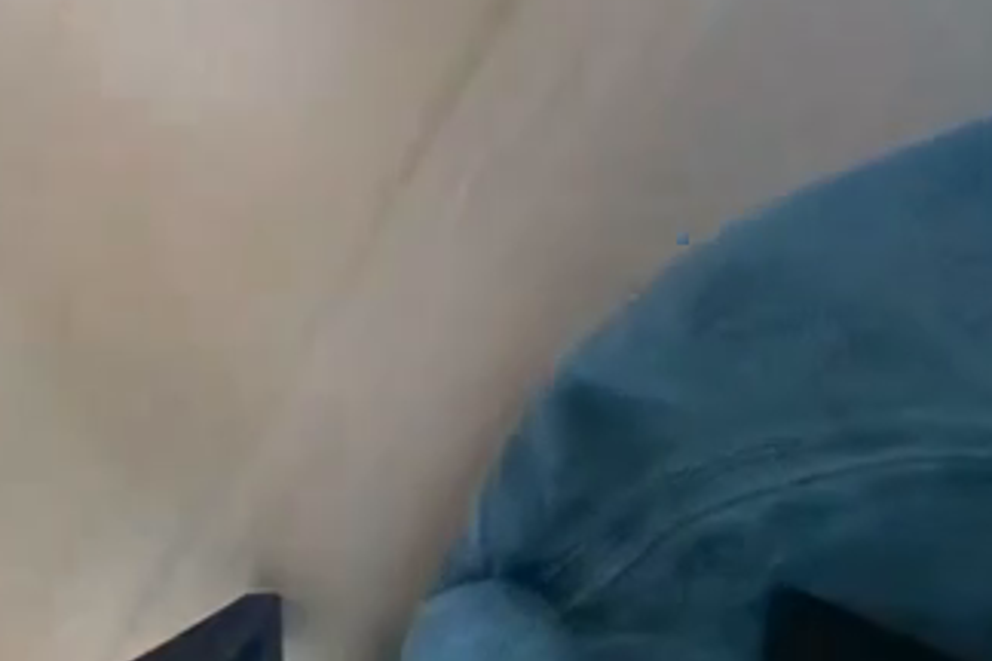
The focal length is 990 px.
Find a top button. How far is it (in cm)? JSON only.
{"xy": [485, 656], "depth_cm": 9.2}
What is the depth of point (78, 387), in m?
0.098
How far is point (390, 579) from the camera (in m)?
0.110
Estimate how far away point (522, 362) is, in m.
0.097
